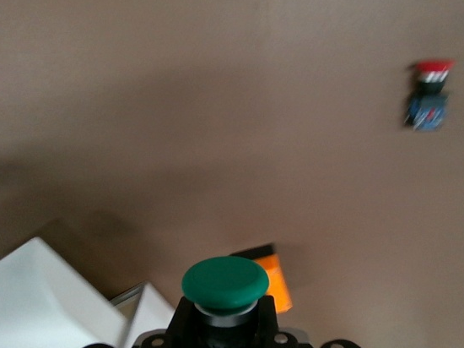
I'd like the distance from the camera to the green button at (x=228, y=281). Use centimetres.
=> 14.0 centimetres
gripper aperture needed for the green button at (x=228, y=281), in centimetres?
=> 3.7 centimetres
